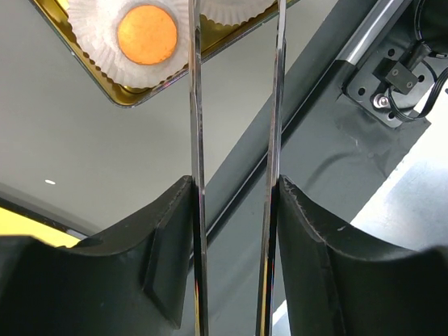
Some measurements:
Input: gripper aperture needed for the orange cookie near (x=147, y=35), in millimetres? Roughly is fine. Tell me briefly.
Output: The orange cookie near (x=147, y=35) is roughly 43 mm across.
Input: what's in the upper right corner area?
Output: It's a grey metal bracket with a screw and black cables attached.
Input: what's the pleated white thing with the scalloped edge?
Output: a paper baking cup
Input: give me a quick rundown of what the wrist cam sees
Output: Two dark gripper fingers reach in from the bottom, with thin metal strips running up between them. A gold tray holding pleated white paper liners, one with a round orange item in it, sits at the top on a grey surface. A dark bar runs diagonally past the gripper, and there's a metal bracket with black cables on the right.
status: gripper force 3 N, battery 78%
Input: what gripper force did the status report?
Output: 3 N
